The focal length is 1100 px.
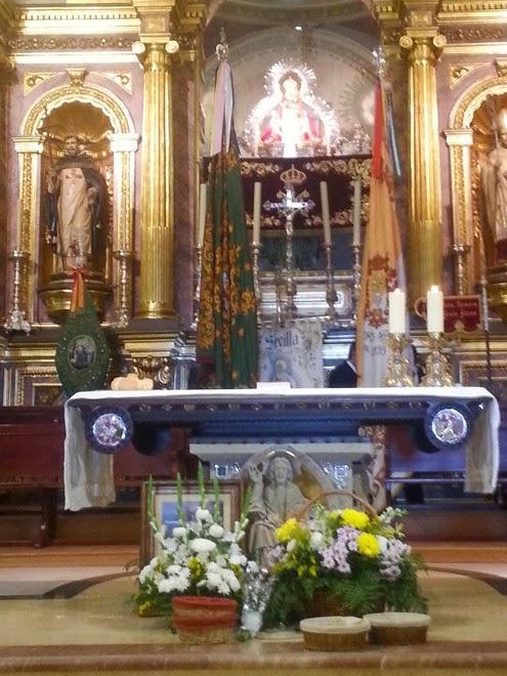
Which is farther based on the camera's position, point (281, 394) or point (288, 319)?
point (288, 319)

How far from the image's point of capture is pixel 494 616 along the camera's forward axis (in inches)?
182

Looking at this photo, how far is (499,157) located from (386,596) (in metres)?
6.82

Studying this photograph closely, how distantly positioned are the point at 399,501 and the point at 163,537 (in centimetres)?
453

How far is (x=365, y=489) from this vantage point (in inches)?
213

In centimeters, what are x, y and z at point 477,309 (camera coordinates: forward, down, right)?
(883, -23, 181)

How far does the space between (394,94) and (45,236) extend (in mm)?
3667

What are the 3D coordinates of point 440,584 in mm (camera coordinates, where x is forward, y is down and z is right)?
(5781, 1292, 985)

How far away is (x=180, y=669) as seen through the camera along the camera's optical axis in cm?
373

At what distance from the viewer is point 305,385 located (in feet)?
23.0

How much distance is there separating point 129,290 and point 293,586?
6.42m

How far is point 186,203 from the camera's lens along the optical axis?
1076 cm

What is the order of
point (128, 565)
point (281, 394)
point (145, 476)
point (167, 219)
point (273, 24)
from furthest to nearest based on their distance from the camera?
1. point (273, 24)
2. point (167, 219)
3. point (145, 476)
4. point (128, 565)
5. point (281, 394)

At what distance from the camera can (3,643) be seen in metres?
4.12

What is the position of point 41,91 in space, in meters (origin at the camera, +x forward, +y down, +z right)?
(10.88, -2.43, -2.09)

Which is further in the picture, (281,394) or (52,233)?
(52,233)

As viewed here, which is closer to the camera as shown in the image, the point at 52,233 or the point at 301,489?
the point at 301,489

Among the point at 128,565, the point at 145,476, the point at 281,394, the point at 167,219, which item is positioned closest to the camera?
the point at 281,394

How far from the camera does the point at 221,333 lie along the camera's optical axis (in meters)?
8.11

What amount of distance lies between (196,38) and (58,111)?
1.57 m

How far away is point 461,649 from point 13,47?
8755 mm

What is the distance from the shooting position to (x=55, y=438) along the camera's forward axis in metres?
8.23

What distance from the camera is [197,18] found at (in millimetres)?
11083
